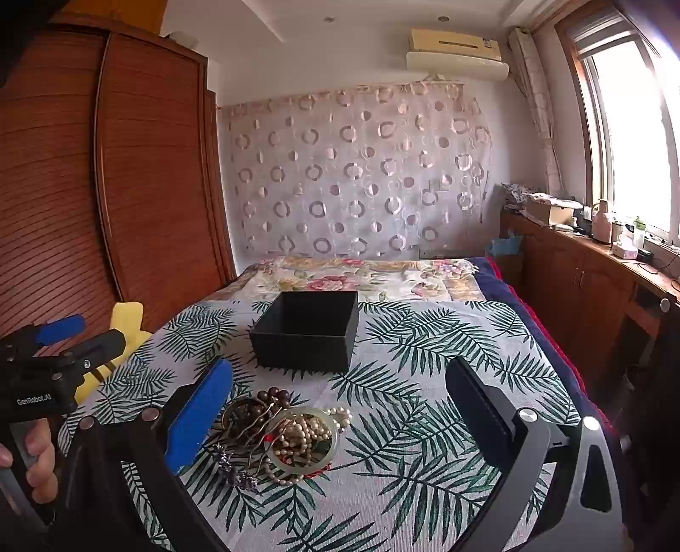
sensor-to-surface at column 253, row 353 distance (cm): 36.9
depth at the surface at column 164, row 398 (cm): 27.5
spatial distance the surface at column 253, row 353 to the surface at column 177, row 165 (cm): 113.8
